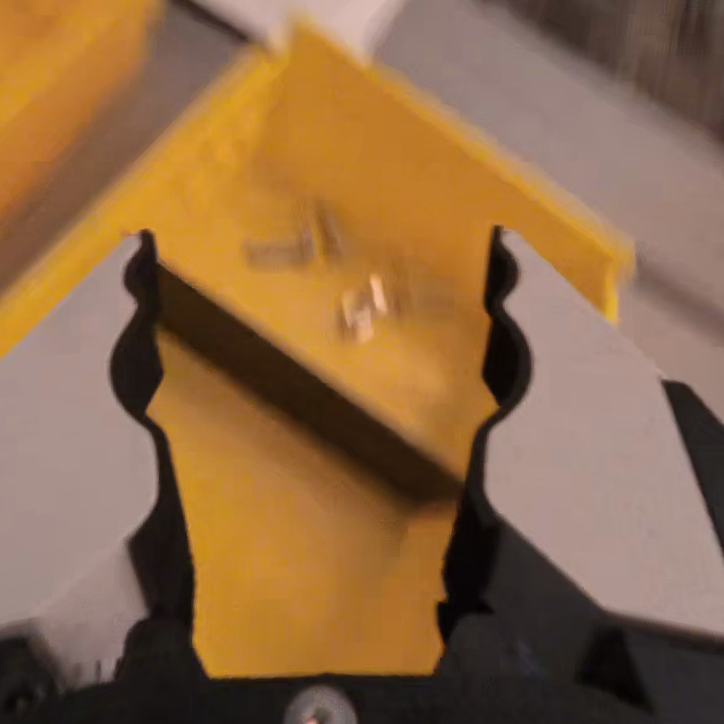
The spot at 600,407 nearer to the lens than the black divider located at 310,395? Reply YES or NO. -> YES
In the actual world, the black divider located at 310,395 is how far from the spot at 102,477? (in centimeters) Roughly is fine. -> about 23 cm
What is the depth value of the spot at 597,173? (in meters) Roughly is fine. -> about 0.49 m
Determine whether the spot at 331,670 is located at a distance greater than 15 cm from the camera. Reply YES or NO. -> YES
